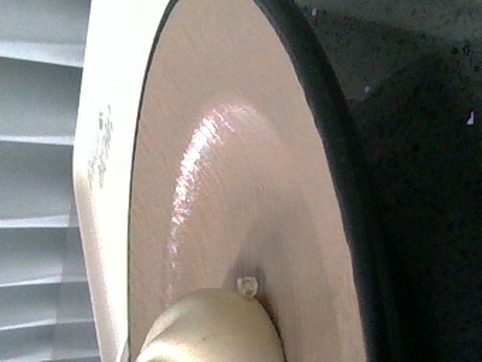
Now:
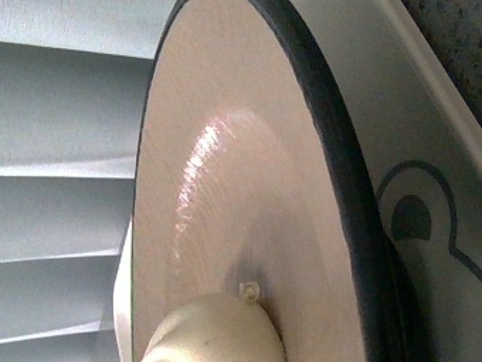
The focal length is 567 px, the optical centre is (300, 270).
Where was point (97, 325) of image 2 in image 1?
[64, 220]
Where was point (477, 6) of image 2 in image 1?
out of view
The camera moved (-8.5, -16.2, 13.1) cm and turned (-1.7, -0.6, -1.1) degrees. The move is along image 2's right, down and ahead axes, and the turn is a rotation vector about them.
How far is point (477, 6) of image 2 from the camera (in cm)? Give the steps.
Match in image 1: out of view, so can't triangulate
Depth by eye: about 12.7 cm
